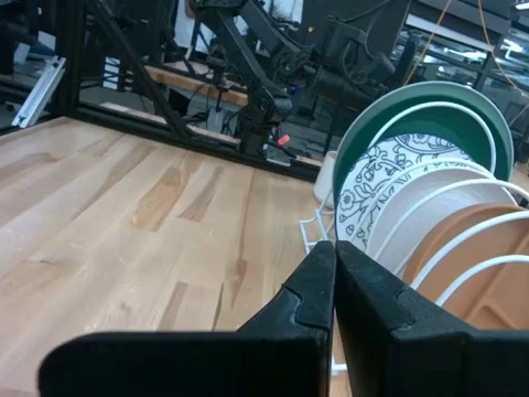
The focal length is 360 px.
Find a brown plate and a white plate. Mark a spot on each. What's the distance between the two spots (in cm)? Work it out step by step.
Brown plate: pixel (506, 299), depth: about 34.5 cm
White plate: pixel (411, 149), depth: about 45.7 cm
Offset in the image plane: about 17.0 cm
Depth offset = 45.7 - 34.5 = 11.2 cm
Straight-line distance = sqrt(offset in the image plane^2 + depth offset^2) = sqrt(17.0^2 + 11.2^2) = 20.4 cm
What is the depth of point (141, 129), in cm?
70.5
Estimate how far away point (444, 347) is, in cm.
4.1
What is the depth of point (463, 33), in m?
4.25
